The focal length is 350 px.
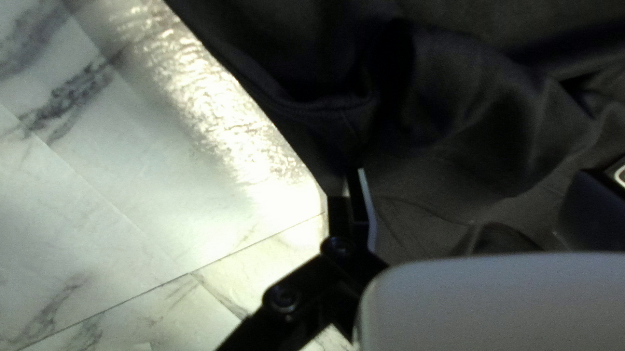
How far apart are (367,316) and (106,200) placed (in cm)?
13.4

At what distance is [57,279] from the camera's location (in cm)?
17.5

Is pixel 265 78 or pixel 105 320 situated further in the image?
pixel 105 320

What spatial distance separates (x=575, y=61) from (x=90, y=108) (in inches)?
7.43

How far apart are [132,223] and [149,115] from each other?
56 mm

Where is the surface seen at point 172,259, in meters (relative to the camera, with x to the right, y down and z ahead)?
(-0.073, 0.039, 0.180)

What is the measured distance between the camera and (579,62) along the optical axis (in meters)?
0.140

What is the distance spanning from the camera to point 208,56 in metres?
0.128

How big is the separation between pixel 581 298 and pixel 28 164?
182 millimetres

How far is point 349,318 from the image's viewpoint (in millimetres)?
103

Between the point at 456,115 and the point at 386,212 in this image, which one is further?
the point at 386,212

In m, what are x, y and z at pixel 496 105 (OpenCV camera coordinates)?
(0.075, -0.032, 0.144)

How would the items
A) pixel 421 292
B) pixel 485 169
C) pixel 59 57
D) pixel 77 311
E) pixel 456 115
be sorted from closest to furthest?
pixel 421 292 < pixel 59 57 < pixel 456 115 < pixel 485 169 < pixel 77 311

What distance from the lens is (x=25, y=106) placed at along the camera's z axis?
0.415 ft

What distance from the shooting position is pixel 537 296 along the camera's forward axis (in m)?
0.069

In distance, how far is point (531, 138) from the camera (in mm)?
151

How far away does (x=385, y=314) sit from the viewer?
0.068 meters

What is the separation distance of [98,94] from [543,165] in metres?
0.189

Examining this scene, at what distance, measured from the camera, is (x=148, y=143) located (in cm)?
14.2

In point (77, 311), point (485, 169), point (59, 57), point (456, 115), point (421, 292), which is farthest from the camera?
point (77, 311)

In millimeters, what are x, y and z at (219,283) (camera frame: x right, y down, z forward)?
(-53, 56, 197)

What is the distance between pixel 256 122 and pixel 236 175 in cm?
2.8

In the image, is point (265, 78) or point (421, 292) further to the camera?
point (265, 78)
